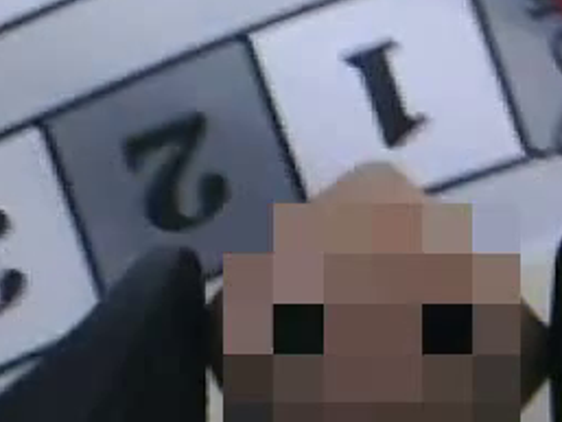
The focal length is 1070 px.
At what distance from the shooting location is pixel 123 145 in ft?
0.75

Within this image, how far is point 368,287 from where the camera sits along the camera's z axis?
4.16 inches

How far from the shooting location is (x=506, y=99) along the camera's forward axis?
221 mm

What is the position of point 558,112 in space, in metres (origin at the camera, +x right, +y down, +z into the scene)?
(0.058, -0.020, 0.221)

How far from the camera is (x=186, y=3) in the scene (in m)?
0.22

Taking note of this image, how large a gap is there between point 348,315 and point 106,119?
135 millimetres

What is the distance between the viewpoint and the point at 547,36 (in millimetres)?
219

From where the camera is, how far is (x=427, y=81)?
22.2 centimetres

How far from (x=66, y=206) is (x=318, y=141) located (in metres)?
0.05

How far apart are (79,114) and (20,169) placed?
0.02 meters

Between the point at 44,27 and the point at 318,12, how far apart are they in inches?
2.26

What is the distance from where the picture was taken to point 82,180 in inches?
9.02

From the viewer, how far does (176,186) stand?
8.98 inches

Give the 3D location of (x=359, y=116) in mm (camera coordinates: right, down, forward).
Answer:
(16, -19, 224)

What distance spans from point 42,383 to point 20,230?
14.5 cm

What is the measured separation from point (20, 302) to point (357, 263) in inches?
5.42

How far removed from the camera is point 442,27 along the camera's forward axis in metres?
0.22

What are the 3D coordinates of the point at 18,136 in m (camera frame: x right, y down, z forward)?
(-0.055, -0.016, 0.229)
